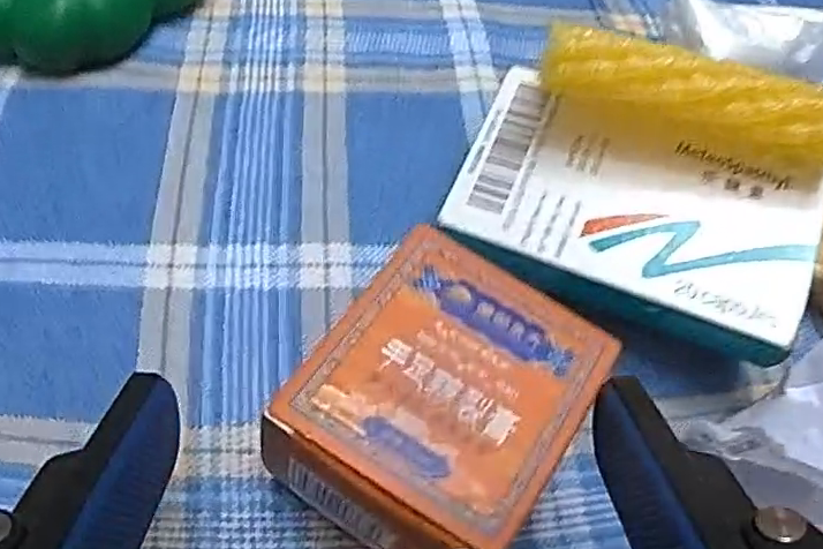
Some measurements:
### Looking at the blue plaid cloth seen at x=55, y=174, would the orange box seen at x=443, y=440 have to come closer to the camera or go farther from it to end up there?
farther

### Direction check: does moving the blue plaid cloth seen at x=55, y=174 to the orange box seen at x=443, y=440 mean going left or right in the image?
right

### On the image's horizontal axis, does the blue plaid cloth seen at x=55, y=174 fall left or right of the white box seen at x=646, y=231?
left

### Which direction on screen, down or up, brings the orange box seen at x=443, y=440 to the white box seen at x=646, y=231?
up

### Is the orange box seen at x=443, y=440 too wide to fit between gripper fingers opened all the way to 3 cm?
Yes

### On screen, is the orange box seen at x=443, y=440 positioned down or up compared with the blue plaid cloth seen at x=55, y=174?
down

